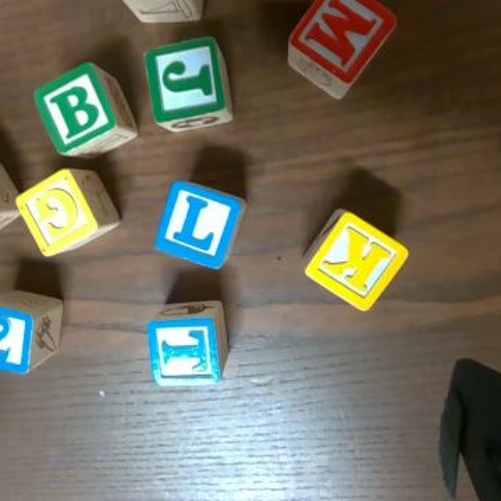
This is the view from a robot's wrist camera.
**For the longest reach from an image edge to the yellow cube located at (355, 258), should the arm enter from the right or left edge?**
left

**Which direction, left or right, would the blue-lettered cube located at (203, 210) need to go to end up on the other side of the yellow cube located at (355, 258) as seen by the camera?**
right

